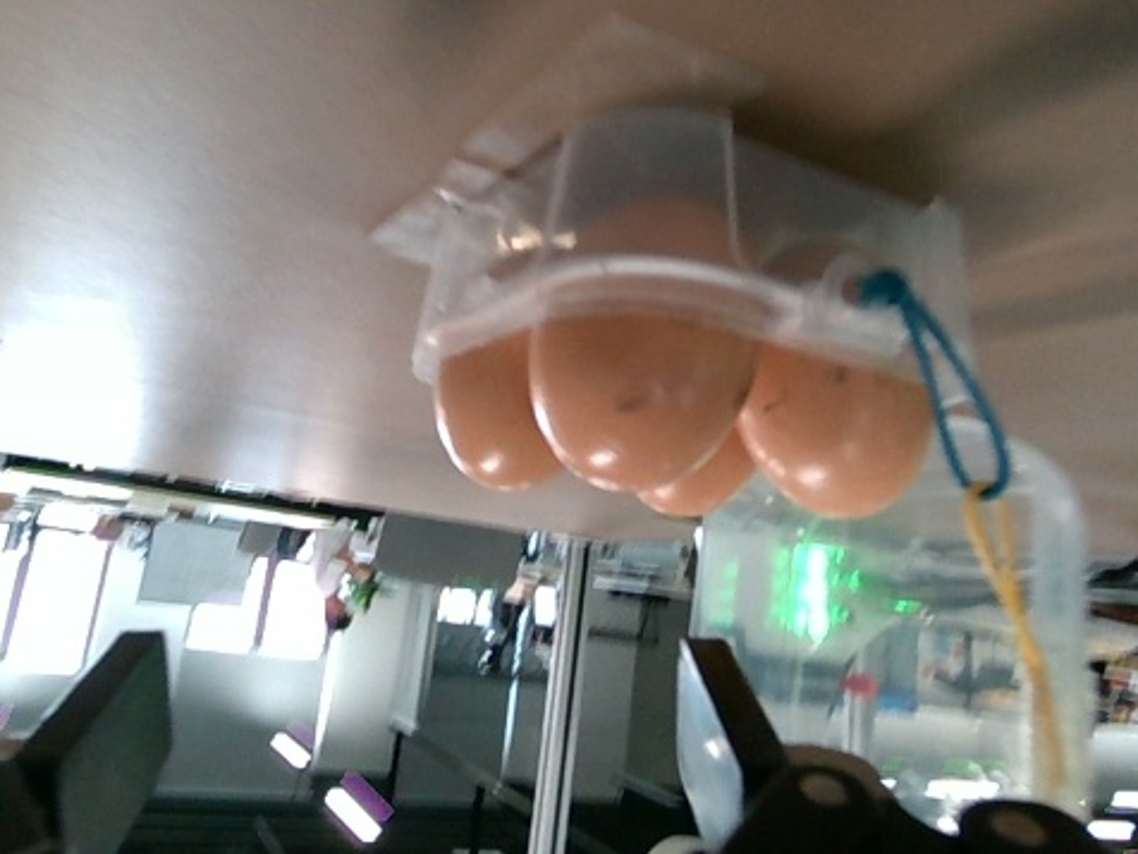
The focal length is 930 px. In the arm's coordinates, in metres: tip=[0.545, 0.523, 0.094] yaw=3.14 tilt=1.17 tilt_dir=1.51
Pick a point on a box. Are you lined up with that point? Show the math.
Box: pixel (512, 211)
Where the gripper would land, going straight down: (483, 292)
Gap right in the image ≈ 0.003 m
Gap up in the image ≈ -0.002 m
Image right, in the arm's axes = (cos(yaw), sin(yaw)) = (cos(3.14), sin(3.14)) = (-1.000, 0.002)
Image up, in the arm's axes = (-sin(yaw), cos(yaw)) = (-0.002, -1.000)
Move = gap right × image right + gap up × image up = 0.003 × (-1.000, 0.002) + (-0.002) × (-0.002, -1.000) = (-0.003, 0.002) m
Goal = tip + move = (0.545, 0.523) + (-0.003, 0.002) = (0.542, 0.525) m
Distance to move = √((-0.003)² + 0.002²) = 0.004 m
Lined up (within 0.02 m)? 0.004 < 0.02, so yes
